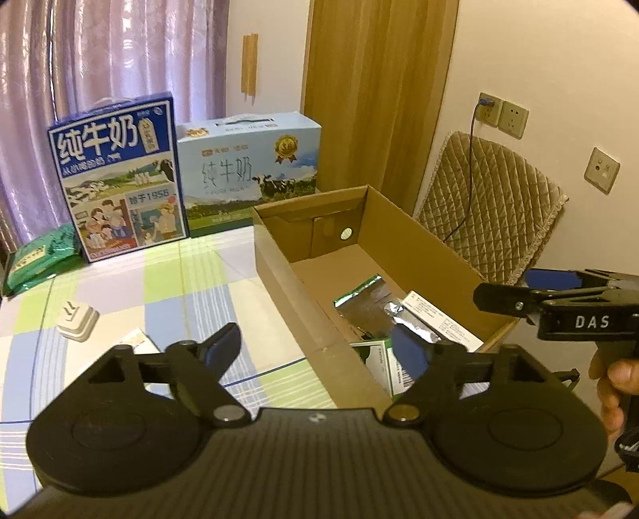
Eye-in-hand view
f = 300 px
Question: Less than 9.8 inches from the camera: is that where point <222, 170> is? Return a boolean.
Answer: false

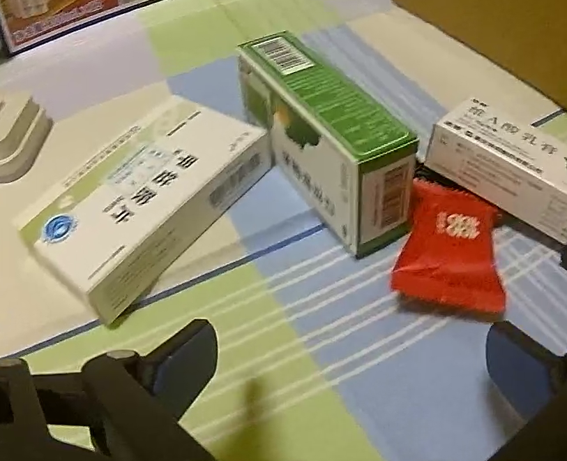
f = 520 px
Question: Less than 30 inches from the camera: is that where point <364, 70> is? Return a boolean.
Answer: true

